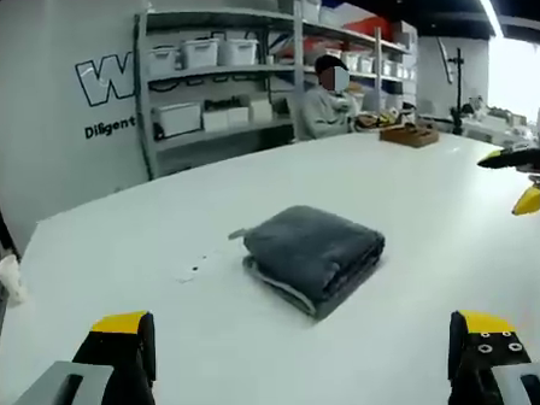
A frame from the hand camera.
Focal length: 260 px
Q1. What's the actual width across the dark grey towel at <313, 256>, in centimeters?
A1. 18.2 cm

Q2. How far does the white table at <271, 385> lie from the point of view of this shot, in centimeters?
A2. 22.8 cm

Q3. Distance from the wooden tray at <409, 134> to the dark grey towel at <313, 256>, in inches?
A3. 44.5 in

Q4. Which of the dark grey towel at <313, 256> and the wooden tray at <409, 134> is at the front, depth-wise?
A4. the dark grey towel

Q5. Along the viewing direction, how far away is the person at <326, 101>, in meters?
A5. 1.650 m

